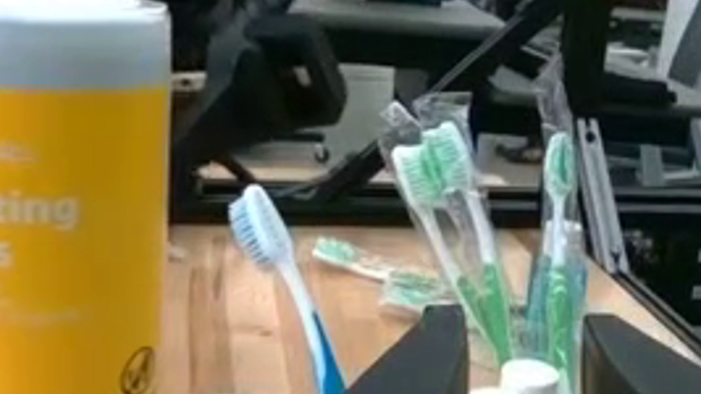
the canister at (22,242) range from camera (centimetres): 26.8
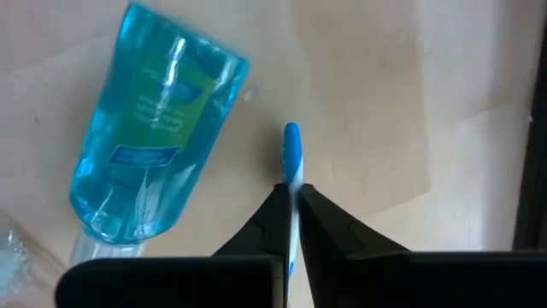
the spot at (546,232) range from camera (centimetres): 14.7
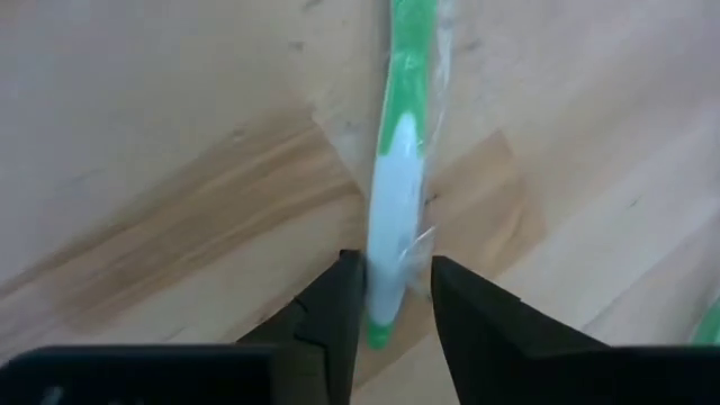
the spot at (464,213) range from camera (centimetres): 11.8
